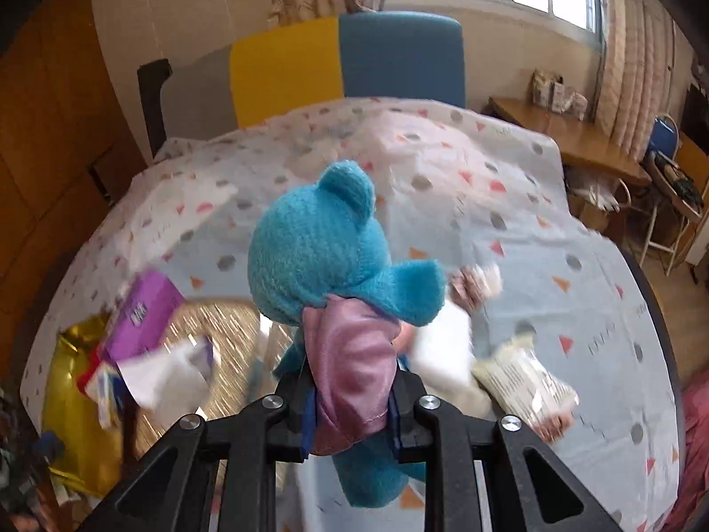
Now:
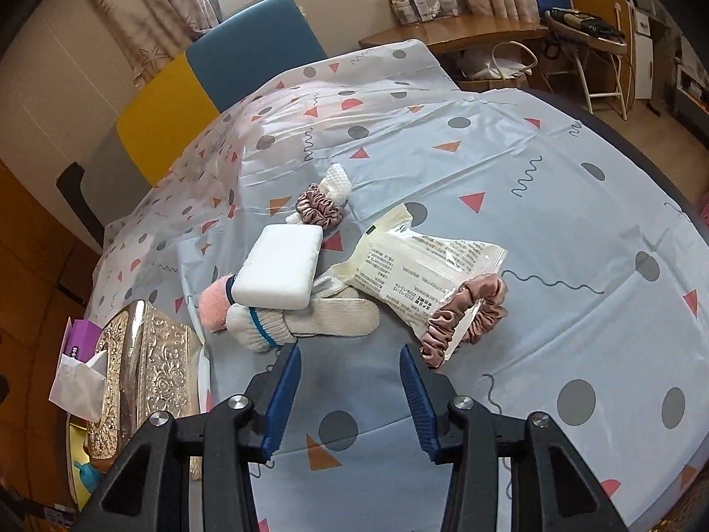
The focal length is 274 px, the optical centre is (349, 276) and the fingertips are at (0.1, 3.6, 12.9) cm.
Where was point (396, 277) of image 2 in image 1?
[520, 392]
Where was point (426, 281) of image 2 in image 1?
[536, 403]
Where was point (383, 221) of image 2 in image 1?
[517, 339]
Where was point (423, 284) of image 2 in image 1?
[534, 405]
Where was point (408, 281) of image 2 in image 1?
[526, 399]
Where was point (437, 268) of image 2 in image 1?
[545, 397]
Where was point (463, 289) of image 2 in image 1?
[557, 420]
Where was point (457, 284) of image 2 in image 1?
[551, 412]
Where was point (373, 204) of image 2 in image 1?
[502, 308]
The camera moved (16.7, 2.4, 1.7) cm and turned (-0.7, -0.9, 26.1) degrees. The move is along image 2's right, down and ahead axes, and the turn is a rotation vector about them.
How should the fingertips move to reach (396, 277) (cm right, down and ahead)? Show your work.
In image 1: (520, 392)
Lens distortion: too large to triangulate
Estimated depth ≈ 19.0 cm
Right of the camera = (x − centre x) × depth ÷ focal length = (396 − 349) × 19.0 ÷ 274 = 3.3 cm
Down from the camera = (y − centre y) × depth ÷ focal length = (277 − 276) × 19.0 ÷ 274 = 0.1 cm
Offset = (right, down, depth) − fingertips = (3.3, 0.1, 19.0) − (0.1, 3.6, 12.9) = (3.2, -3.5, 6.1) cm
Between the fingers? no
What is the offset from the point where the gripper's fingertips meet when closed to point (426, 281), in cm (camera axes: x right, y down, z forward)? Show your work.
In image 1: (536, 403)
Lens distortion: too large to triangulate
Estimated depth ≈ 17.7 cm
Right of the camera = (x − centre x) × depth ÷ focal length = (426 − 349) × 17.7 ÷ 274 = 5.0 cm
Down from the camera = (y − centre y) × depth ÷ focal length = (281 − 276) × 17.7 ÷ 274 = 0.3 cm
Offset = (right, down, depth) − fingertips = (5.0, 0.3, 17.7) − (0.1, 3.6, 12.9) = (4.9, -3.3, 4.8) cm
Between the fingers? no
